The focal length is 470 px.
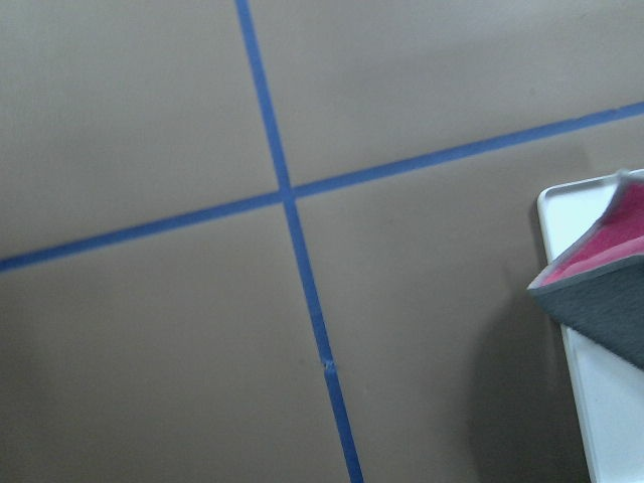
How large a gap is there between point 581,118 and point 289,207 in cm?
23.9

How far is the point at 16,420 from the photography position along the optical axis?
352 mm

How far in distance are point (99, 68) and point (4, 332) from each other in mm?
212

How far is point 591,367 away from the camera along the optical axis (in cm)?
36.2

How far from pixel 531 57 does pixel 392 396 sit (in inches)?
11.23

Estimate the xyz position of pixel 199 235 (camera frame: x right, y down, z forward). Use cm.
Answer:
(-9.4, -0.6, 35.7)

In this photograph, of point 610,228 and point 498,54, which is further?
point 498,54

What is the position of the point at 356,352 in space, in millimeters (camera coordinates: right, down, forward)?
(26, 83, 360)

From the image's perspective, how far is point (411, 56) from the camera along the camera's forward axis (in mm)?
363

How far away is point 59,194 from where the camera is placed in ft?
1.163

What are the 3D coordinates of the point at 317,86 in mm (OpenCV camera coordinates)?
(-4, -122, 361)

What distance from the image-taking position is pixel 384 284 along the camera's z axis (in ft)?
1.184

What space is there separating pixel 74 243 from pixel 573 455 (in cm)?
41.7

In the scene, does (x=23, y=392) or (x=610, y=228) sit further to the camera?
(x=23, y=392)

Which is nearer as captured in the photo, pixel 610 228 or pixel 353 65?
pixel 610 228

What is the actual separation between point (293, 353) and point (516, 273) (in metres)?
0.184

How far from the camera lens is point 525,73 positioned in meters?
0.365

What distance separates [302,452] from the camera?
35.8 centimetres

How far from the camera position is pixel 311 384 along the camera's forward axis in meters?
0.359

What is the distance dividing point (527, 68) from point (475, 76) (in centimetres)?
4.2

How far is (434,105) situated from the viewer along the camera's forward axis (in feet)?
1.191
